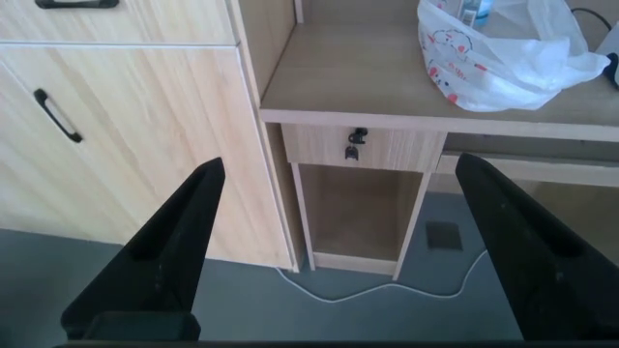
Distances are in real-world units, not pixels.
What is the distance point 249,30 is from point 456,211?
90.7cm

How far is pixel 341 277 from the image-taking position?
3.176 ft

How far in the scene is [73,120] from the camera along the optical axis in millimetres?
589

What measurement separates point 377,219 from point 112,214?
738 mm

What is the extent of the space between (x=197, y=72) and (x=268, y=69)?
0.123 meters

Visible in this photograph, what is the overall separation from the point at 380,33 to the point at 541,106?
31.5cm

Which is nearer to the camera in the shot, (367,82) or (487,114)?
(487,114)

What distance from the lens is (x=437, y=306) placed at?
2.953ft

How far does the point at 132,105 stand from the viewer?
53.8cm

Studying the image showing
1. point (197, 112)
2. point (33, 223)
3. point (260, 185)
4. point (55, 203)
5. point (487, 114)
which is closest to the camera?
point (487, 114)

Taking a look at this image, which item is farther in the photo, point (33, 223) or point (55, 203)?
point (33, 223)

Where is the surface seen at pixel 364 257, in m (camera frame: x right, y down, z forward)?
(0.149, 0.217, 0.893)

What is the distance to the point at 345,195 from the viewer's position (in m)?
1.011

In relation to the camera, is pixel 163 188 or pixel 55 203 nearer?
pixel 163 188

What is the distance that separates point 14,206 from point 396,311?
44.50 inches

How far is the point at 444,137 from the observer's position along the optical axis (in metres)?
0.509

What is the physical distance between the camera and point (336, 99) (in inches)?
20.10

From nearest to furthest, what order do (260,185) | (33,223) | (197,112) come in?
(197,112) < (260,185) < (33,223)

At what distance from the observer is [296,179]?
25.95 inches

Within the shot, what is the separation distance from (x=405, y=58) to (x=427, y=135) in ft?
0.520

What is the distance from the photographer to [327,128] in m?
0.523

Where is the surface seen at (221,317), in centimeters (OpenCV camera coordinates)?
(-25.6, 39.0, 90.4)

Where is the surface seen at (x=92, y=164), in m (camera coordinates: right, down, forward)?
(-0.474, -0.034, 0.686)
